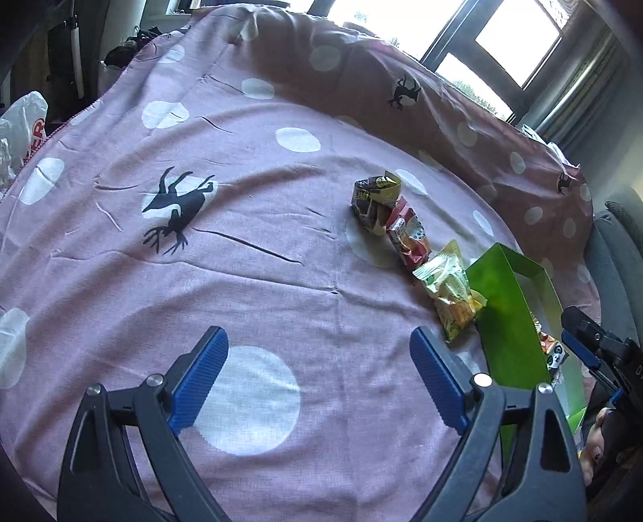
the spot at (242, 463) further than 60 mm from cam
Yes.
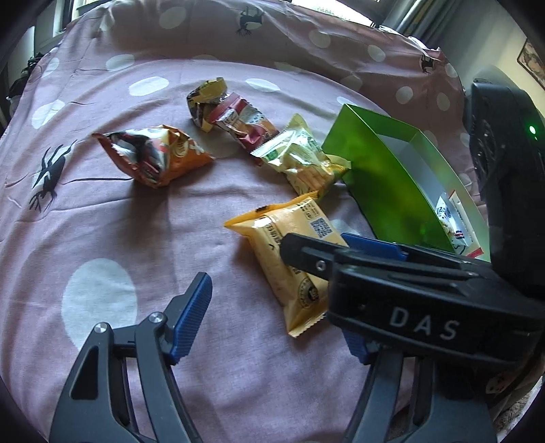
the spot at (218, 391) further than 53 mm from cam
Yes.
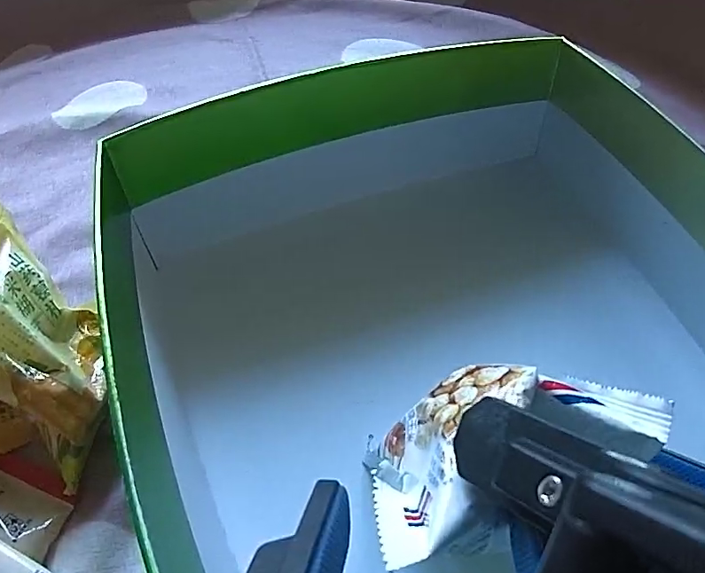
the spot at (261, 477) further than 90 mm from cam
Yes.
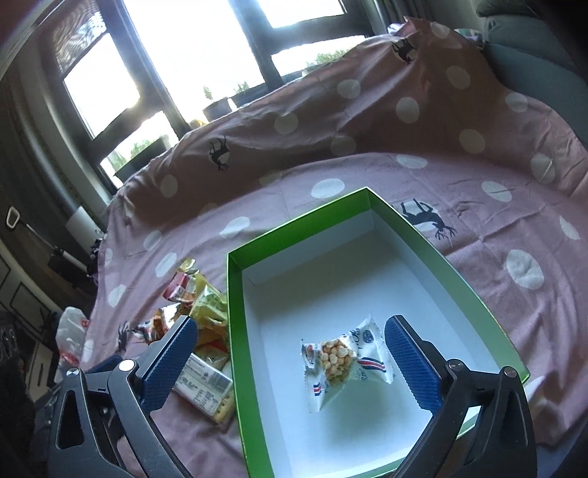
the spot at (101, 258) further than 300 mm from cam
Yes.
